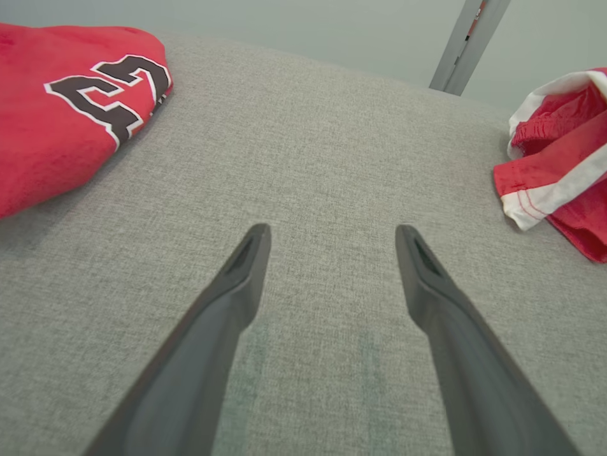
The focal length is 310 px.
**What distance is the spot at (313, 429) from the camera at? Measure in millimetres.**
Roughly 119 millimetres

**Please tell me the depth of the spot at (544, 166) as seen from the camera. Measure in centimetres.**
Roughly 20.2 centimetres

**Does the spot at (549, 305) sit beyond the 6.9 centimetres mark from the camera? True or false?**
True

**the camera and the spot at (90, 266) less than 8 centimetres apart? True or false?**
False

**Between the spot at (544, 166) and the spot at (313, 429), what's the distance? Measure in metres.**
Roughly 0.219 metres

